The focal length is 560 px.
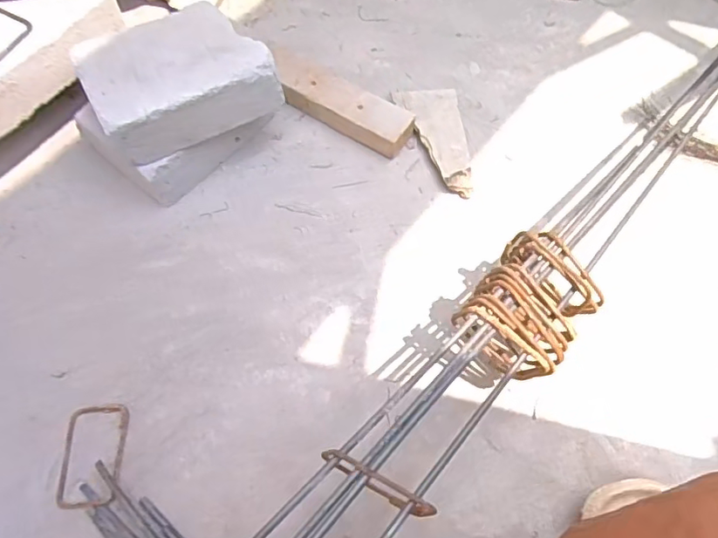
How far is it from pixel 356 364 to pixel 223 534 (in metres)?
0.217

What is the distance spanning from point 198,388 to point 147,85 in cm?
33.6

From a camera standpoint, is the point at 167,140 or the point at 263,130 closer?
the point at 167,140

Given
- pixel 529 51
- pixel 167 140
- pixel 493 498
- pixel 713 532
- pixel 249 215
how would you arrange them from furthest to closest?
pixel 529 51
pixel 249 215
pixel 167 140
pixel 493 498
pixel 713 532

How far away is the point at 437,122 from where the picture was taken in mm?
757

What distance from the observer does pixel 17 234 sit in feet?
2.277

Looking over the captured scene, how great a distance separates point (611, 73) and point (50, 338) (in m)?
0.841

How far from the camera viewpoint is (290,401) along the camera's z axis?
627 mm

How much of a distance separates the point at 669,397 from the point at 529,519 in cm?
22.7

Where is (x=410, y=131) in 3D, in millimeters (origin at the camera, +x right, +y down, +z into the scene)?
(69, -184, 742)

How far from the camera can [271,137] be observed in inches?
30.09

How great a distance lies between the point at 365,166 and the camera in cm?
75.0

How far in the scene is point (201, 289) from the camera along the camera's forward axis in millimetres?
684

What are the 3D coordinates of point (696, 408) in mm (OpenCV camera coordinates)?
(387, 160, 630)

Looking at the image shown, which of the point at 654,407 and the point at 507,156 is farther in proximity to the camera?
the point at 507,156

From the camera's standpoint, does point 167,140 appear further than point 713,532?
Yes

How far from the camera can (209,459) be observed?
0.605m

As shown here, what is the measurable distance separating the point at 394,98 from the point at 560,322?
40.1 cm

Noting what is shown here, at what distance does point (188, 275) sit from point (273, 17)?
44.0 cm

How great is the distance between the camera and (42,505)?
578 mm

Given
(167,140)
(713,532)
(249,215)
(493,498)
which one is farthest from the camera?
(249,215)

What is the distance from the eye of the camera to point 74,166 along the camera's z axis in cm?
72.9

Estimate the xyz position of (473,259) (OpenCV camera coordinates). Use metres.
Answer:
(0.144, -0.012, 0.700)
